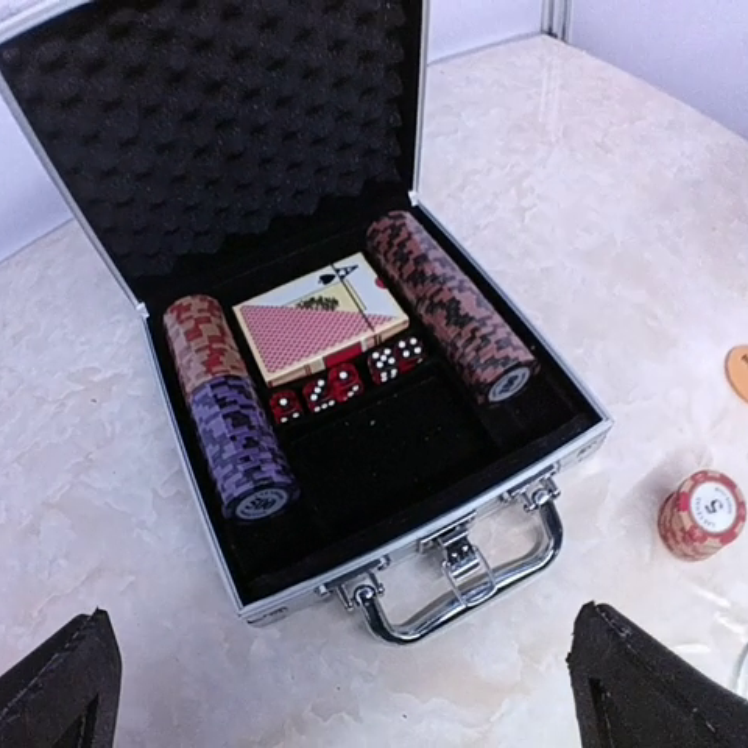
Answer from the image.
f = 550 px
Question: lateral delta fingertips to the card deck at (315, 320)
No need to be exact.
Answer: 12 mm to the left.

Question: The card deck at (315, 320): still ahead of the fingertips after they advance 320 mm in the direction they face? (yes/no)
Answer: No.

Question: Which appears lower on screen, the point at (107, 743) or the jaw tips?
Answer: The point at (107, 743).

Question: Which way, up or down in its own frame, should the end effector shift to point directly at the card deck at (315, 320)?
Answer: Down.

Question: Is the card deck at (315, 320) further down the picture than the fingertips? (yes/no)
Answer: No.

